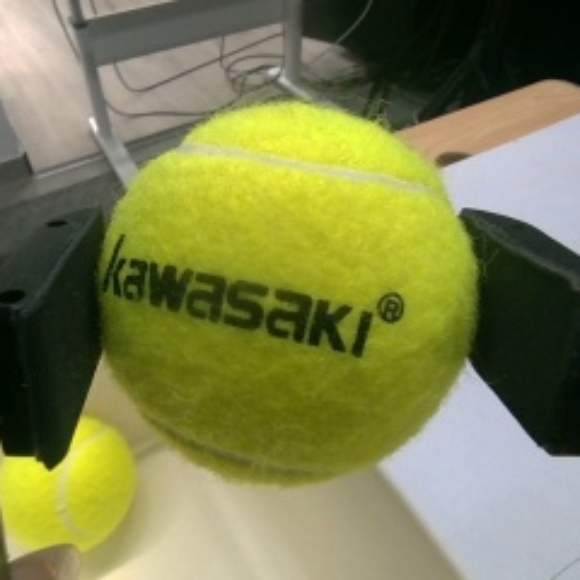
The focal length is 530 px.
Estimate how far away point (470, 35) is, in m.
1.60
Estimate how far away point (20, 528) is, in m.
0.24
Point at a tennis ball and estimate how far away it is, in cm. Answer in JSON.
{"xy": [286, 271], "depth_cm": 8.4}
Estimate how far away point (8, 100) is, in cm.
214.5
